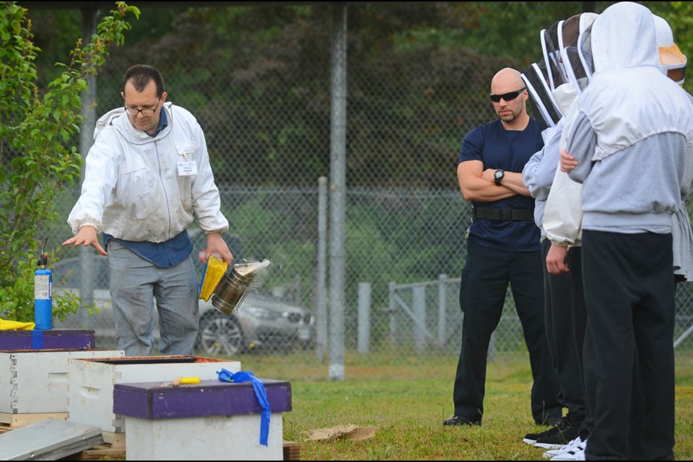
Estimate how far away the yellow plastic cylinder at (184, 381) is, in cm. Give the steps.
Edges: (172, 382), (200, 380)
Physical size ≈ 11.7 cm
Apparent size = √((200 - 172)² + (382 - 380)²) = 28 px
Focal length ≈ 1860 px
Depth = focal length × physical size / apparent size = 1860 × 11.7 / 28 = 777.2 cm
